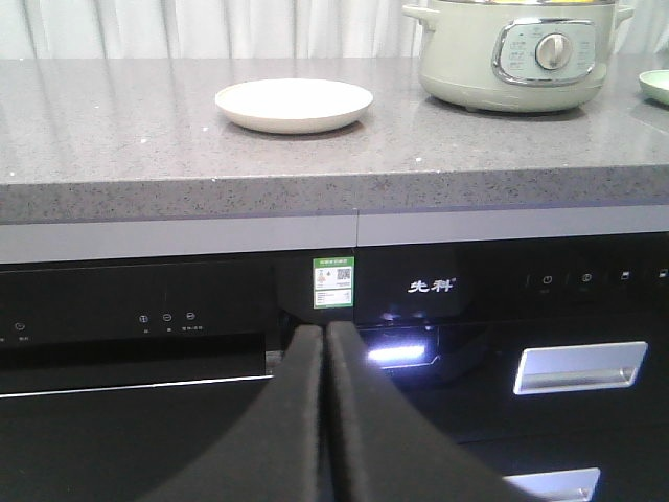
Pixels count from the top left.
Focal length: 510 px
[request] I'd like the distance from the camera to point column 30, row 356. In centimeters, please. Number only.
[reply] 55.7
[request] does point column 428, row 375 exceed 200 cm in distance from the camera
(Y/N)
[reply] N
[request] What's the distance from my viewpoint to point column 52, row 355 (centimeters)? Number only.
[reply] 56.1
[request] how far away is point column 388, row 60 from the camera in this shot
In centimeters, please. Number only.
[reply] 103.5
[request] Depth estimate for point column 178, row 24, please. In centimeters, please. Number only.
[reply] 100.5
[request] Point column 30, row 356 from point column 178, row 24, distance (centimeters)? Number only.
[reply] 69.2
